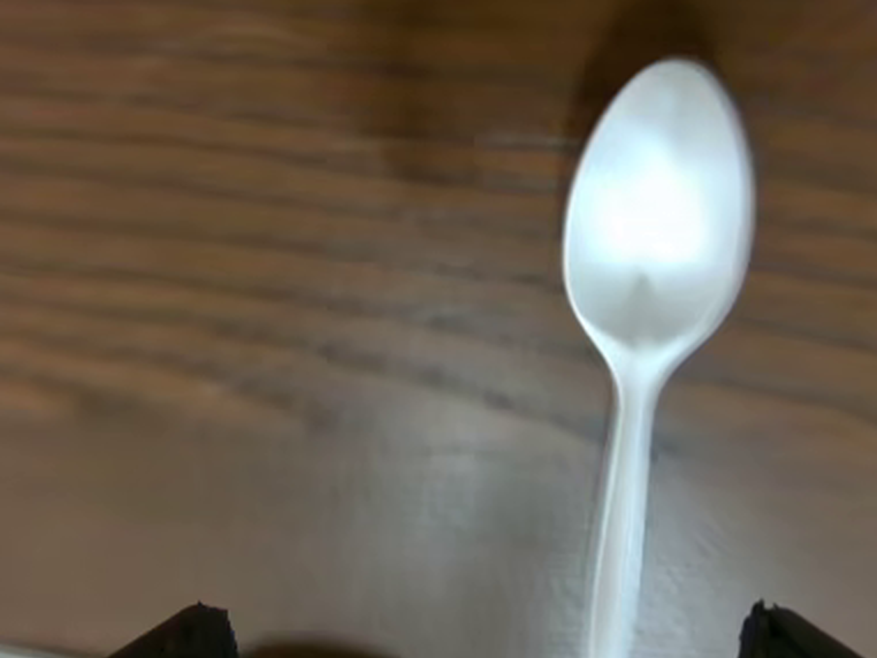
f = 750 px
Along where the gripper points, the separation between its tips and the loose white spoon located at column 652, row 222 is 83 mm.
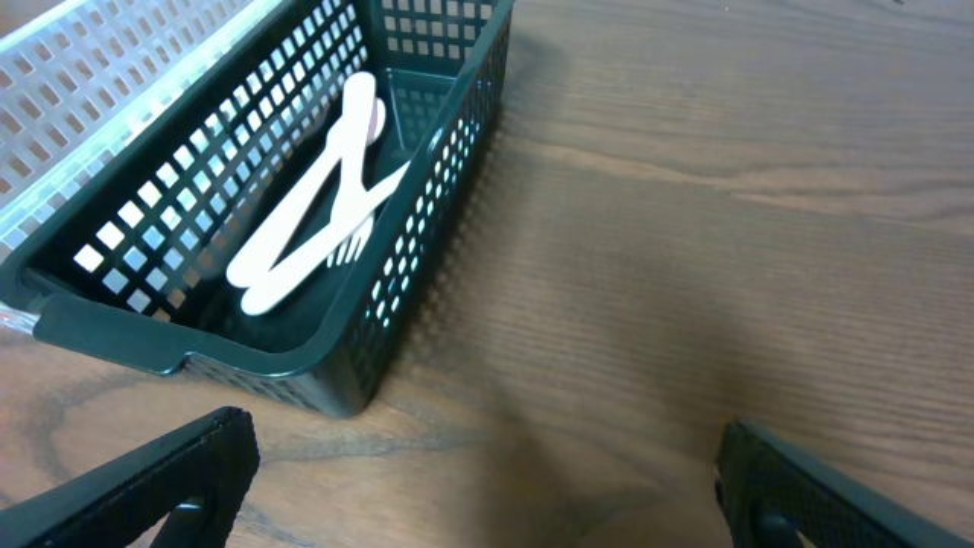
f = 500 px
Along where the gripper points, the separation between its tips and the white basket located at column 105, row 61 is 256 mm.
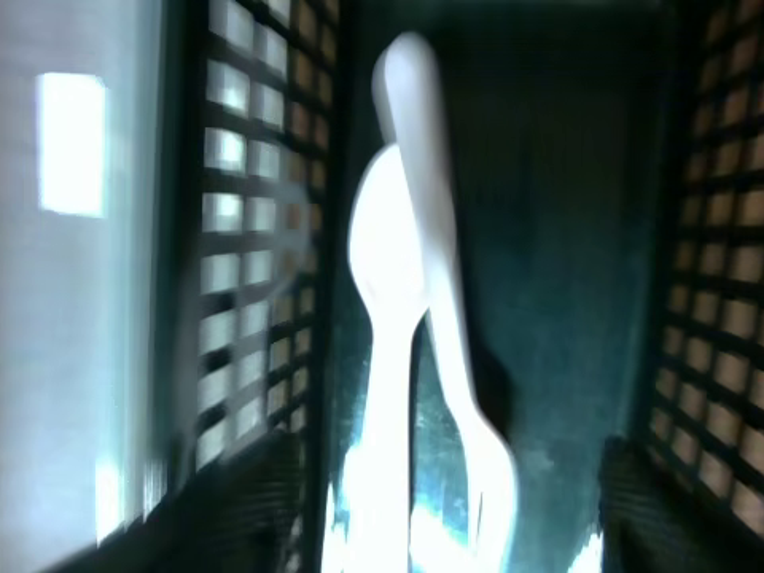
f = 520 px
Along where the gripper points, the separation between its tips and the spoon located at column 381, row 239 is 79 mm.
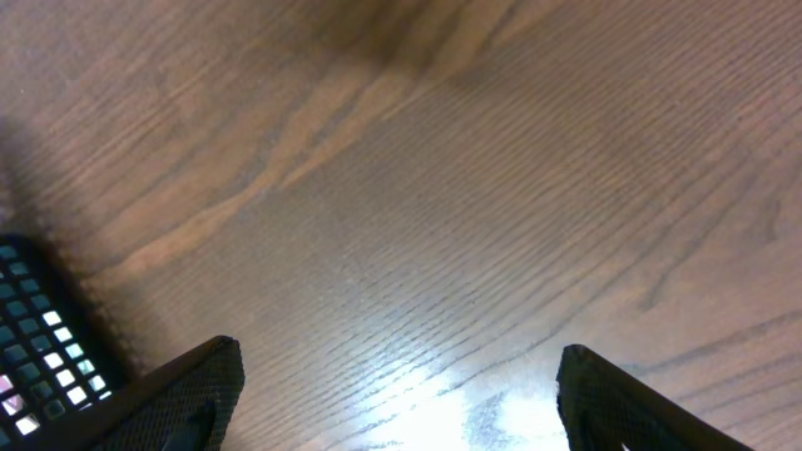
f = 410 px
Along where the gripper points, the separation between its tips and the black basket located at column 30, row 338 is 109 mm.
